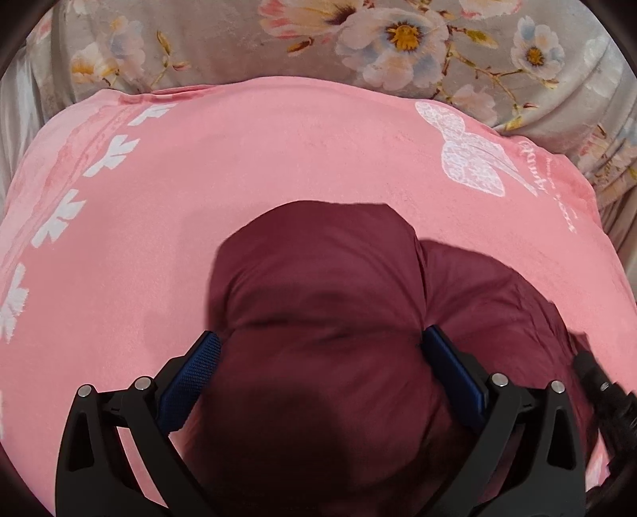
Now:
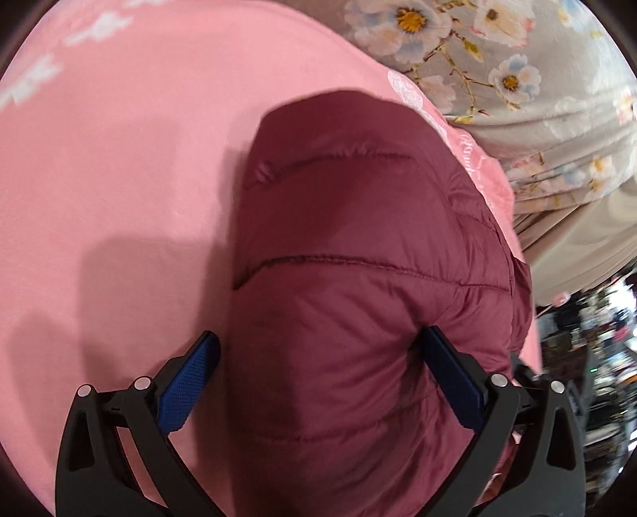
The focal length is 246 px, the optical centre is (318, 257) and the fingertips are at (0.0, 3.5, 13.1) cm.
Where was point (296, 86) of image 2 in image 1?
[301, 167]
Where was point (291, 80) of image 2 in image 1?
[296, 161]
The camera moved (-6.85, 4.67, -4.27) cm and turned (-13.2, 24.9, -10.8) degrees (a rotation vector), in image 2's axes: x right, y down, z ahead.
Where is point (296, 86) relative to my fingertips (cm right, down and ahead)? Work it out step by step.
In image 1: (301, 167)
Lens distortion: significant, but it mostly cancels in the depth
Corrected for the turn = (301, 167) rotated by (13.2, -24.9, 10.8) degrees = (202, 63)
Shift in x = 202 − 296 = -94 px
Pixels from centre = 202 − 318 = -116 px
Depth = (focal length × move right − pixels from centre × move ahead) / shift = (246 × (-6.85) − (-116) × (-4.27)) / (-94) = (-1685.1 − 495.32) / (-94) = -2180.42 / (-94) = 23.2 cm
Right of the camera ≈ -2.6 cm
Down from the camera ≈ -19.8 cm
From the fingertips = (right, down, depth) − fingertips = (-2.6, -19.8, 23.2) − (0.0, 3.5, 13.1) = (-2.6, -23.3, 10.1) cm
Would the fingertips close on that exact spot? no
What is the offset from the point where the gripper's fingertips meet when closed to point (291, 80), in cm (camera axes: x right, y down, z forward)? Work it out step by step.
In image 1: (296, 161)
Lens distortion: significant, but it mostly cancels in the depth
Corrected for the turn = (296, 161) rotated by (13.2, -24.9, 10.8) degrees = (196, 52)
Shift in x = 196 − 291 = -95 px
Pixels from centre = 196 − 318 = -122 px
Depth = (focal length × move right − pixels from centre × move ahead) / shift = (246 × (-6.85) − (-122) × (-4.27)) / (-95) = (-1685.1 − 520.94) / (-95) = -2206.04 / (-95) = 23.2 cm
Right of the camera ≈ -3.1 cm
Down from the camera ≈ -20.9 cm
From the fingertips = (right, down, depth) − fingertips = (-3.1, -20.9, 23.2) − (0.0, 3.5, 13.1) = (-3.1, -24.4, 10.1) cm
Would the fingertips close on that exact spot? no
